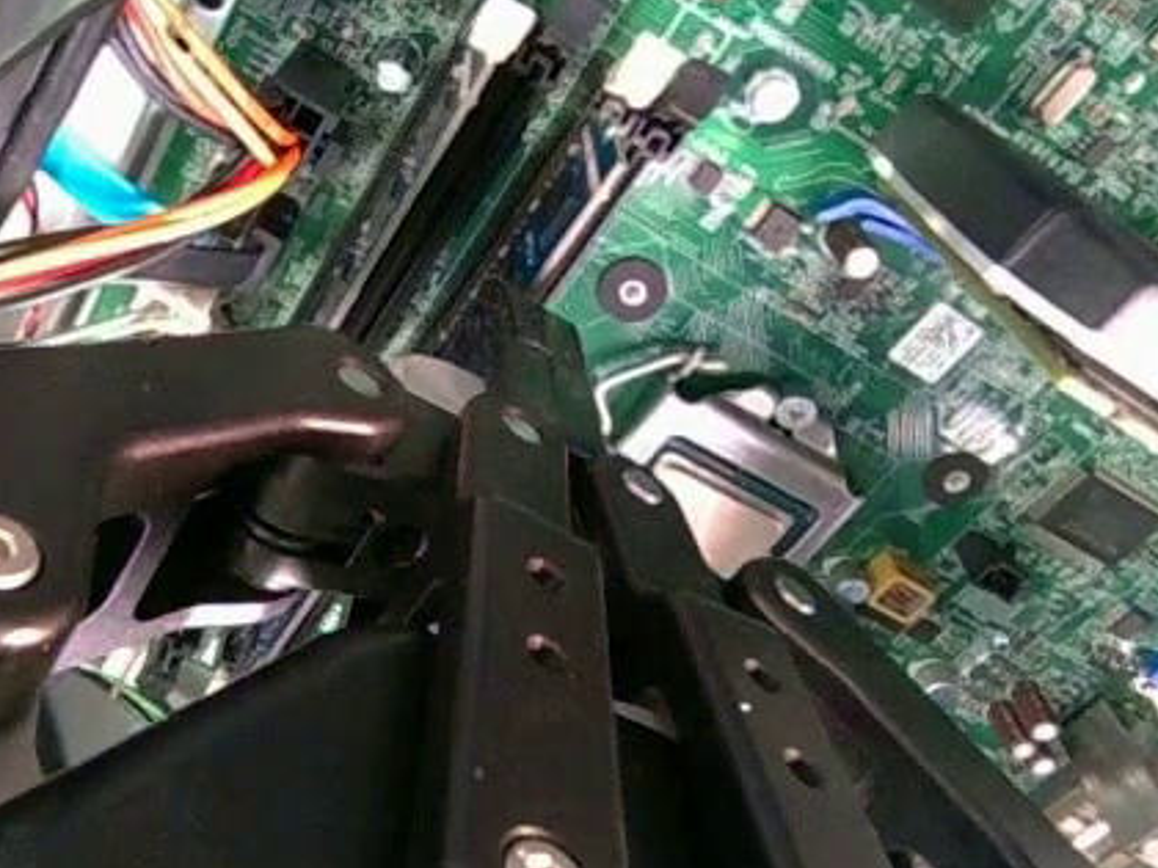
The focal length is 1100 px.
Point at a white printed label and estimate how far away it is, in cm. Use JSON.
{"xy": [944, 337], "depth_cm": 19.1}
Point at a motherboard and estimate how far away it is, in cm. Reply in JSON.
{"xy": [539, 70], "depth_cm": 15.7}
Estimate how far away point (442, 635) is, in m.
0.09
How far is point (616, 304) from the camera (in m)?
0.19
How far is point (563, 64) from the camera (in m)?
0.15
